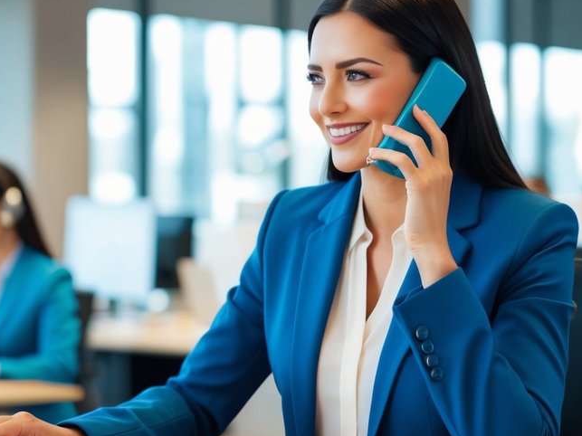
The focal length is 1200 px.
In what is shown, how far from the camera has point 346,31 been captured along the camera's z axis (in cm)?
186

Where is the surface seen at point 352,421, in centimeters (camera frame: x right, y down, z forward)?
(9, 31, 185)

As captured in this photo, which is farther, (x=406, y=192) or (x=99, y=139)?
(x=99, y=139)

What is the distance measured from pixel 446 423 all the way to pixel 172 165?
8.29m

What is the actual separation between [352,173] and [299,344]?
1.05 ft

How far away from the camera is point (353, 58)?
1.85 meters

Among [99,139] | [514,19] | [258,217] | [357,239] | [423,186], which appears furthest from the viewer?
[514,19]

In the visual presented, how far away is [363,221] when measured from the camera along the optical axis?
1.97 m

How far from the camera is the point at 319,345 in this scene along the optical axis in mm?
1869

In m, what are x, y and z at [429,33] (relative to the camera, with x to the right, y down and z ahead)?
(0.21, -0.28, 1.84)

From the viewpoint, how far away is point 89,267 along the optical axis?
5583 mm

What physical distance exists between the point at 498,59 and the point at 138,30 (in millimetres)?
4510

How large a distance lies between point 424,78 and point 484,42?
10829 mm

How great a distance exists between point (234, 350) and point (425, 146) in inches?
20.9

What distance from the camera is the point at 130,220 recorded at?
542cm

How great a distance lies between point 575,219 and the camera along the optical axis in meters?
1.79

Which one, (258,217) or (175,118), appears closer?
(258,217)

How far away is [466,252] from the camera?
177cm

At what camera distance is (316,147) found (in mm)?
10876

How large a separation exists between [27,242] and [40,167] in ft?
13.0

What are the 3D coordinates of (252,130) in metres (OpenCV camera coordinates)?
(-0.33, -0.75, 10.31)

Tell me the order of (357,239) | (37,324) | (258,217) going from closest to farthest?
(357,239) < (37,324) < (258,217)

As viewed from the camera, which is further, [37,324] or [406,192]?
[37,324]
